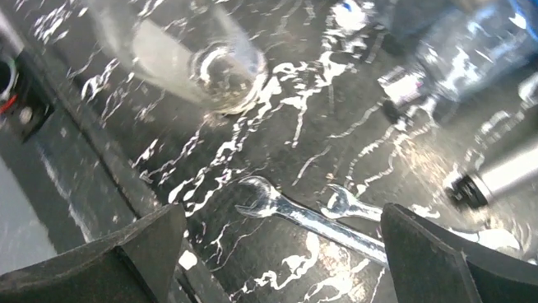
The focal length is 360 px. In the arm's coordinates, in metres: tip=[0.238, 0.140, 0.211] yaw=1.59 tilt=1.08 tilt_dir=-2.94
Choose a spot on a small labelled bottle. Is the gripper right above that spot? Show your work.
Small labelled bottle: pixel (476, 45)
Where the gripper would land: (353, 218)
Offset right in the picture ≈ 0.105 m
Offset up in the picture ≈ 0.119 m
Picture right, in the arm's axes = (cos(yaw), sin(yaw)) = (cos(1.59), sin(1.59)) = (-0.019, 1.000)
Picture up, in the arm's axes = (-sin(yaw), cos(yaw)) = (-1.000, -0.019)
Move = offset right * picture right + offset up * picture up = 0.105 * (-0.019, 1.000) + 0.119 * (-1.000, -0.019) = (-0.121, 0.103) m
Goal = tip + move = (0.238, 0.140) + (-0.121, 0.103) = (0.117, 0.243) m
Length of the move = sqrt((-0.121)^2 + 0.103^2) = 0.159 m
Lined up (within 0.02 m)? 0.159 >= 0.02, so no
